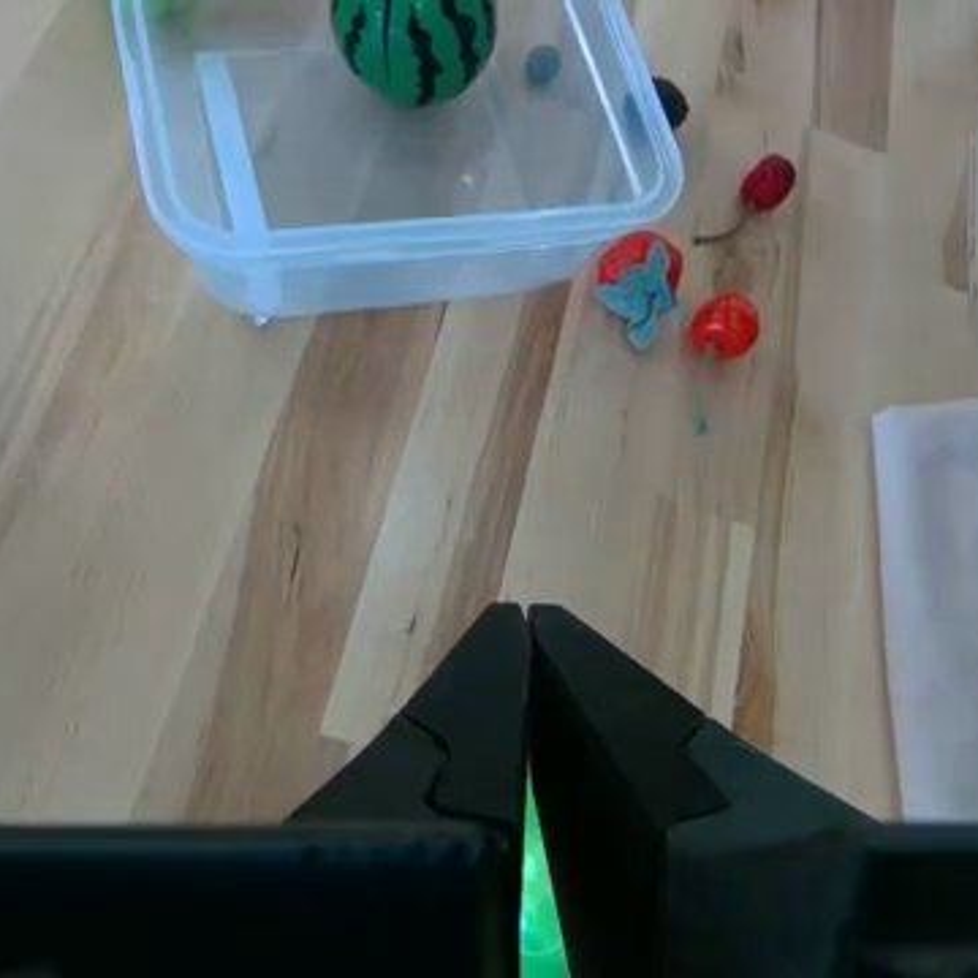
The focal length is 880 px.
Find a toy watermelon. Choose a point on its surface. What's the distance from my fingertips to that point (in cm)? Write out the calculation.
Where the fingertips would meet: at (542, 650), depth ≈ 11.0 cm
Toy watermelon: at (414, 42), depth ≈ 31.0 cm
Forward = object depth - fingertip depth = 31.0 - 11.0 = 20.0 cm
Right of the fingertips ≈ -2.7 cm
Down from the fingertips ≈ -18.0 cm
Total distance = √(forward² + right² + down²) = √(20.0² + (-2.7)² + (-18.0)²) = 27.0 cm
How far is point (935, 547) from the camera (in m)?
0.332
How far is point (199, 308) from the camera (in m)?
0.301
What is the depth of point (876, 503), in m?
0.336
